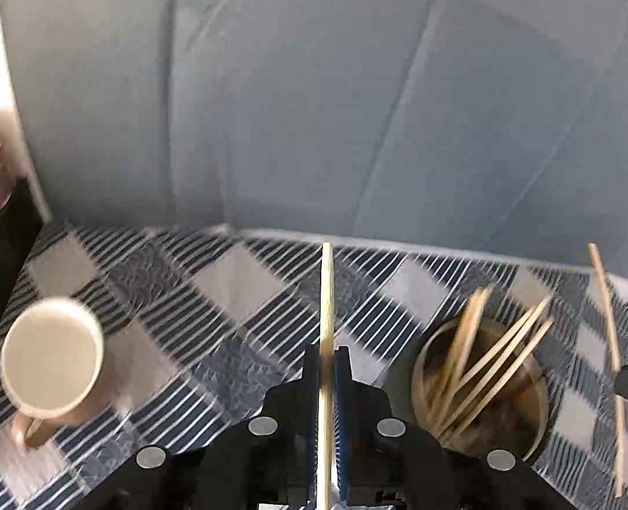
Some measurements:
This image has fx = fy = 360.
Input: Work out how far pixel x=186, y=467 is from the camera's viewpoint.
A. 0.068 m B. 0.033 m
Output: A
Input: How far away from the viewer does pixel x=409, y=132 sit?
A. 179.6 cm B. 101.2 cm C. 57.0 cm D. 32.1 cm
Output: D
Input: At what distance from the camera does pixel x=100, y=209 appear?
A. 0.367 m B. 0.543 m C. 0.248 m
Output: A
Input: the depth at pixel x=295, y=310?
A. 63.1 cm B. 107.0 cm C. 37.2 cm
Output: C
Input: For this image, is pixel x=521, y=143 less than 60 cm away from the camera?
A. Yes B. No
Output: A
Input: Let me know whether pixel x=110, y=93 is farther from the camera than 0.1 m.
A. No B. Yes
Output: B
